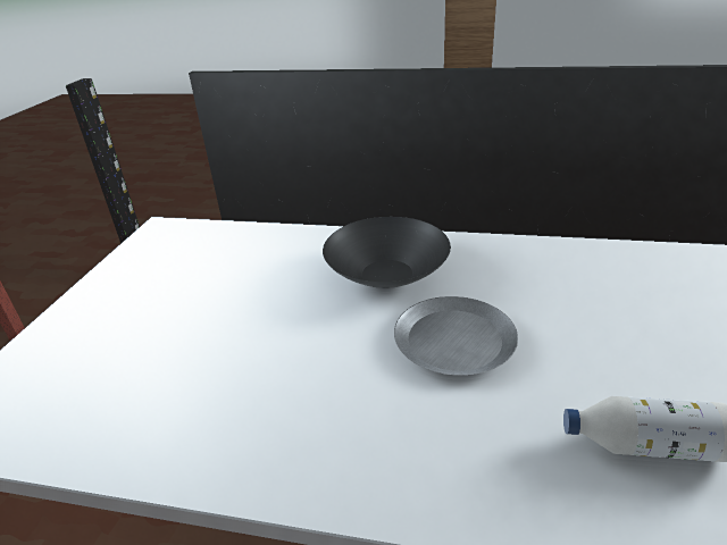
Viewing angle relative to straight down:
57 deg
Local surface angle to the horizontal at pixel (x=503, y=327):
29 deg
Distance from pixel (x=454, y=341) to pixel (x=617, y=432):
11in
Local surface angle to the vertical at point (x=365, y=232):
46 deg
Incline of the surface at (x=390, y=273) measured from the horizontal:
0 deg
